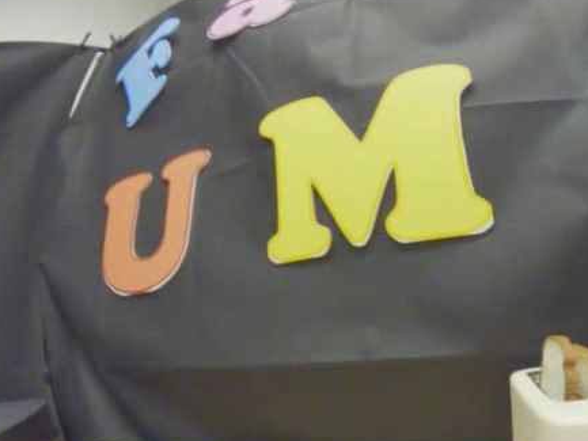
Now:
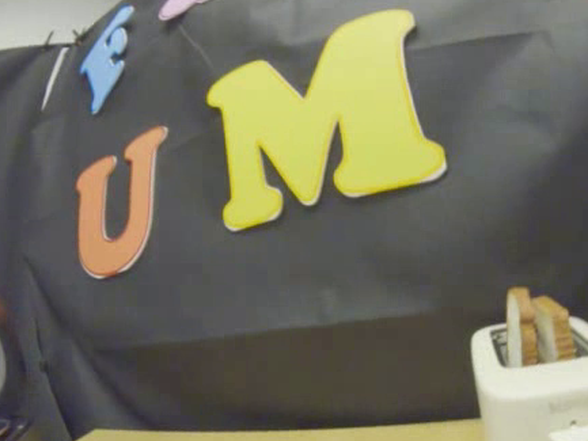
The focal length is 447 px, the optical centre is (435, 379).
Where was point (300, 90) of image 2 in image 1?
[357, 133]
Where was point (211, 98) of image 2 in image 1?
[263, 129]
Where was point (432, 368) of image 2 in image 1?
[463, 407]
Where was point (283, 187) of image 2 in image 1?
[333, 227]
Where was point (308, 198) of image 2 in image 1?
[358, 240]
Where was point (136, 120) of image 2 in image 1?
[177, 138]
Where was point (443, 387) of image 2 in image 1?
[473, 424]
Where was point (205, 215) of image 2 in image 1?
[246, 244]
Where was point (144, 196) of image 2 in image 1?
[181, 218]
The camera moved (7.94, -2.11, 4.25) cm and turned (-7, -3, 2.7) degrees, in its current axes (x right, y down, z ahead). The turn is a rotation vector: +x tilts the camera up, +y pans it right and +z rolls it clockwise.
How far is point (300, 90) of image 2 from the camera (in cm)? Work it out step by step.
Same point in image 1: (357, 133)
Lens distortion: too large to triangulate
Estimated depth ≈ 49.0 cm
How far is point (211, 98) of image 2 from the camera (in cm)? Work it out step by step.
Same point in image 1: (263, 129)
Lens distortion: too large to triangulate
Estimated depth ≈ 53.0 cm
